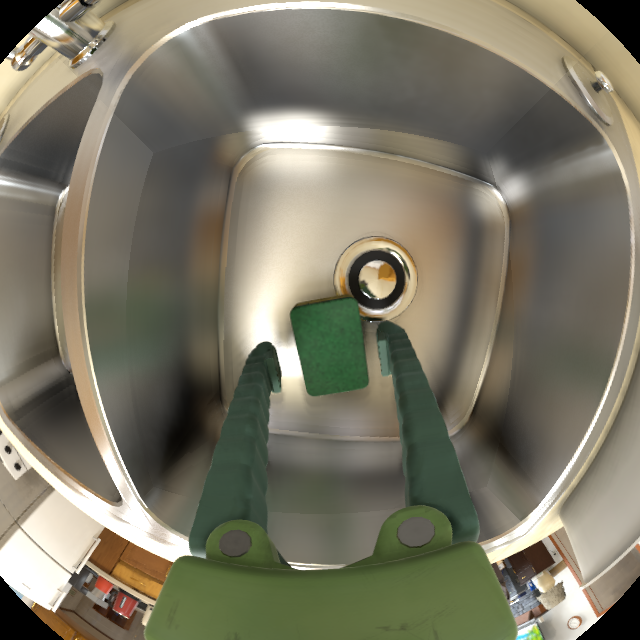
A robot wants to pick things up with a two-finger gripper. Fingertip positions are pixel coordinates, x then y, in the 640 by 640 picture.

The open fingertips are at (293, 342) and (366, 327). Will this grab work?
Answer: Yes

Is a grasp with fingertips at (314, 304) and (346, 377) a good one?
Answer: No

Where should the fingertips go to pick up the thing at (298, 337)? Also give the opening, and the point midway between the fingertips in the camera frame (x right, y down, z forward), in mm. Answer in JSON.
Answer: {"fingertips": [[290, 349], [371, 335]], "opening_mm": 87, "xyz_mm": [11, 24, 257]}

